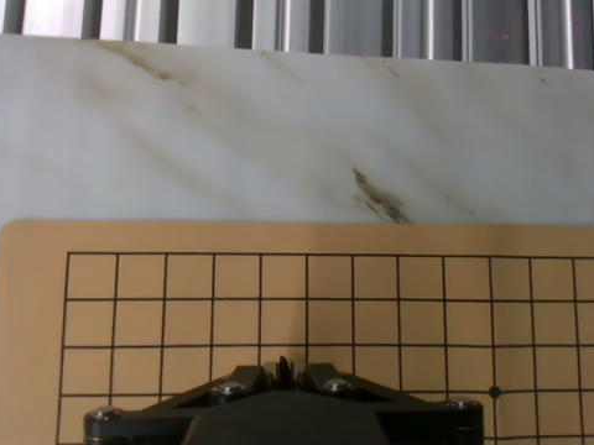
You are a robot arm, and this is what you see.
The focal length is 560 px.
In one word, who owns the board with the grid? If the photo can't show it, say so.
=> Unknown
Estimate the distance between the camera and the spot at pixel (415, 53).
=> 30.4 cm.
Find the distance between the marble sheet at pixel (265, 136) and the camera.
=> 29.0 cm.
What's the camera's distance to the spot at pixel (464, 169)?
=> 29.8 cm.
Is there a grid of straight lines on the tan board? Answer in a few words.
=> Yes, there is a grid.
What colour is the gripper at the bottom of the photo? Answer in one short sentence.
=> The gripper is black.
